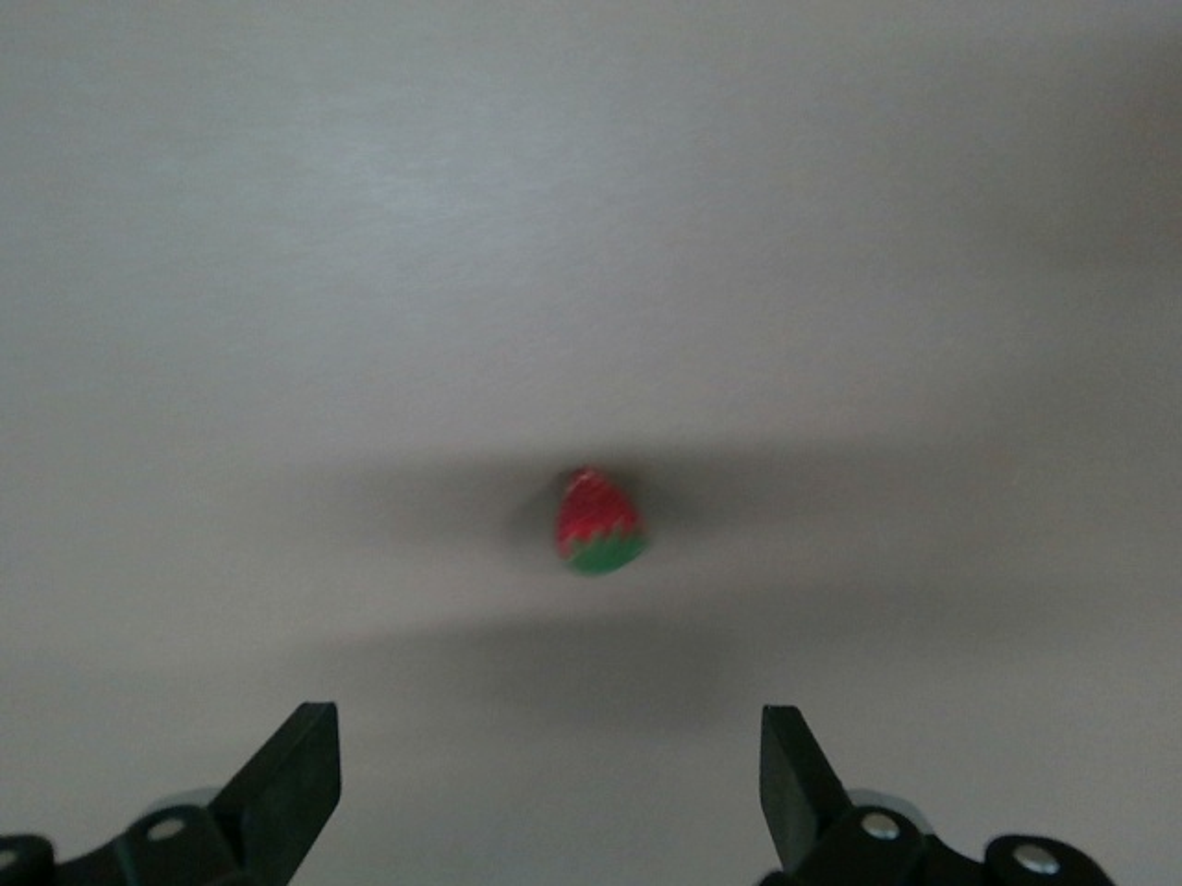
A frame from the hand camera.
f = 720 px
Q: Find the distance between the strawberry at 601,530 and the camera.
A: 23.3 cm
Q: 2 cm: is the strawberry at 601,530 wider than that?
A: Yes
